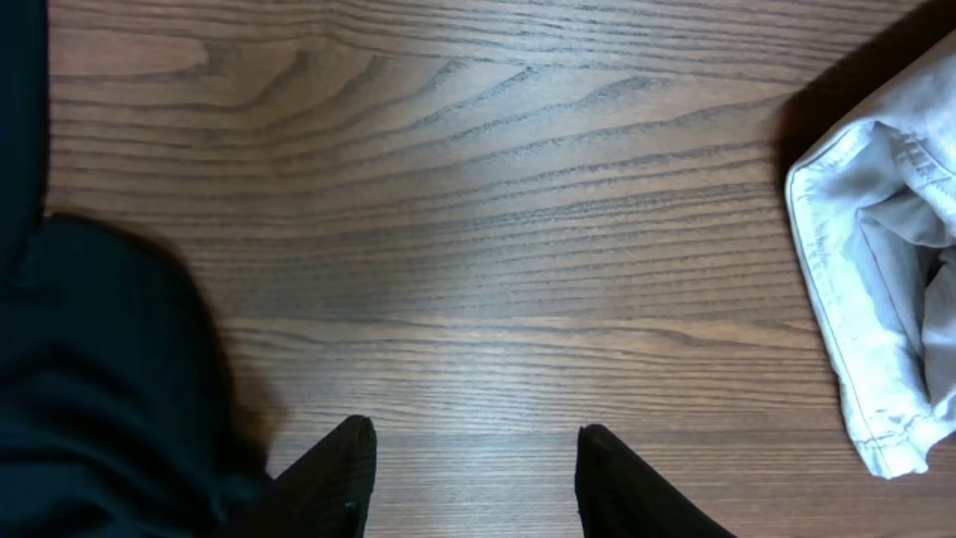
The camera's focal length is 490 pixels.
The fabric at pixel 871,184: how do the jaws need to move on all three axes to get there? Use inches. Format: JSON Use signs: + is right and up and forward. -> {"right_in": 7.4, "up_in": 0.3, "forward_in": 6.1}
